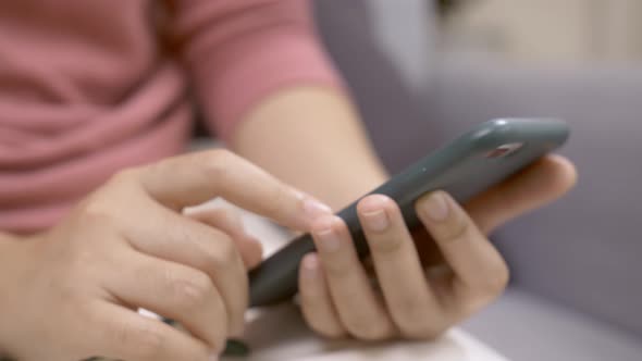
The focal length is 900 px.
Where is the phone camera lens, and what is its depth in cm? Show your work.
Pixel: (505, 150)
Endpoints: (486, 157), (522, 145)
Apparent size = sqrt((522 - 486)^2 + (157 - 145)^2) = 38 px
Physical size: about 1.5 cm
Depth = focal length * physical size / apparent size = 900 * 1.5 / 38 = 35.5 cm
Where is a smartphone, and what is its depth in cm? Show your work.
Pixel: (419, 179)
Endpoints: (251, 286), (563, 121)
Apparent size = sqrt((563 - 251)^2 + (286 - 121)^2) = 353 px
Physical size: about 14.1 cm
Depth = focal length * physical size / apparent size = 900 * 14.1 / 353 = 35.9 cm
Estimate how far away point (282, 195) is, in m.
0.376
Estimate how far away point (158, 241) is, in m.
0.372
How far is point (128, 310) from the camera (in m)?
0.362
